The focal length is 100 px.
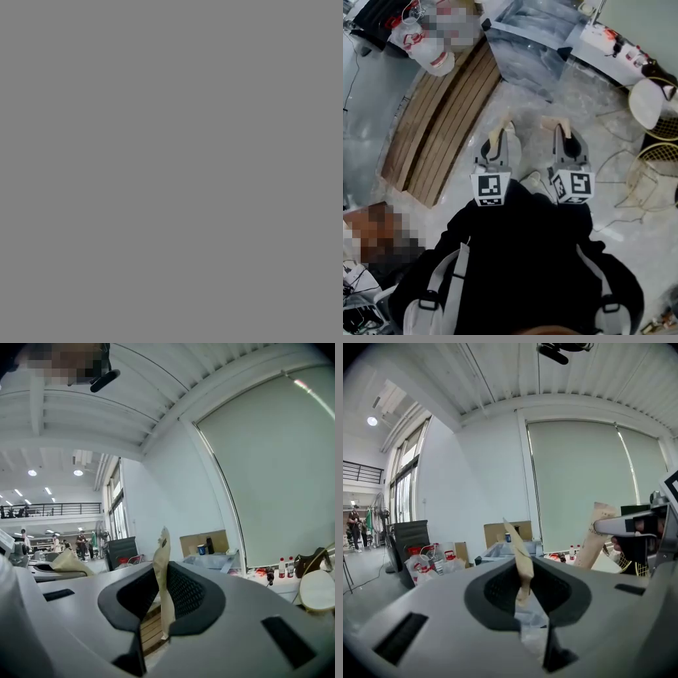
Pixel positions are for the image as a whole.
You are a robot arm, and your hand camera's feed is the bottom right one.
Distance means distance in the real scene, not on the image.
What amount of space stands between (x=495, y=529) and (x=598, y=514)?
3.861ft

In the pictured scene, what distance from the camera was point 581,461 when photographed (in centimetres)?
112.7

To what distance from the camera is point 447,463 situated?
1526mm

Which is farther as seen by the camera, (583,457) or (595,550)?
(583,457)

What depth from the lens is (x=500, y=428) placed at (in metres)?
1.278

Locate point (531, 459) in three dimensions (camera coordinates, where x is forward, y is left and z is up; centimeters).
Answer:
(114.9, -25.0, 65.8)

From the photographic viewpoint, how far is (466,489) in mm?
1399

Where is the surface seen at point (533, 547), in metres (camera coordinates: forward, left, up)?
(0.943, -0.223, -0.384)

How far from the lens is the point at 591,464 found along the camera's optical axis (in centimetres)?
108.4

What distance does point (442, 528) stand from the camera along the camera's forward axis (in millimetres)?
1538

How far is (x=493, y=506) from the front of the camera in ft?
4.199

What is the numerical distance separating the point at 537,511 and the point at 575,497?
609mm

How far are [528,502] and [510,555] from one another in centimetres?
63.6

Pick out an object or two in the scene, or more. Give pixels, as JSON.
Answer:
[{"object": "flat tan paper toothbrush pack", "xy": [523, 561]}]

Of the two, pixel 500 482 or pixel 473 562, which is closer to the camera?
pixel 500 482

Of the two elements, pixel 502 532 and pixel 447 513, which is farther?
pixel 447 513

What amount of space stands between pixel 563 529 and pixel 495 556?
3.046ft

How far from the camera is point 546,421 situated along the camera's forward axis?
4.065ft
